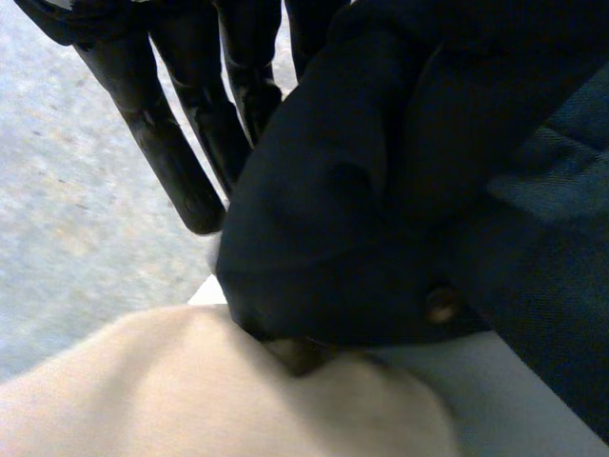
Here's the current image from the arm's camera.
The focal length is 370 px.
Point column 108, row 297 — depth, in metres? Approximately 0.455m.
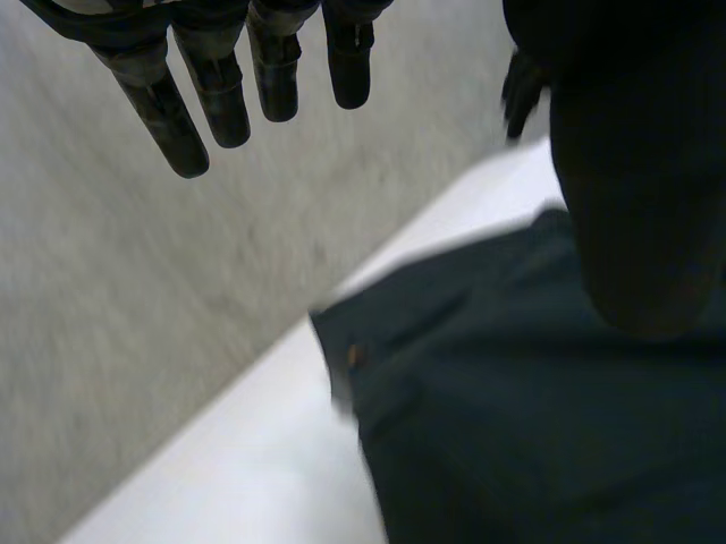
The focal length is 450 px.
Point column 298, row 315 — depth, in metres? Approximately 0.744m.
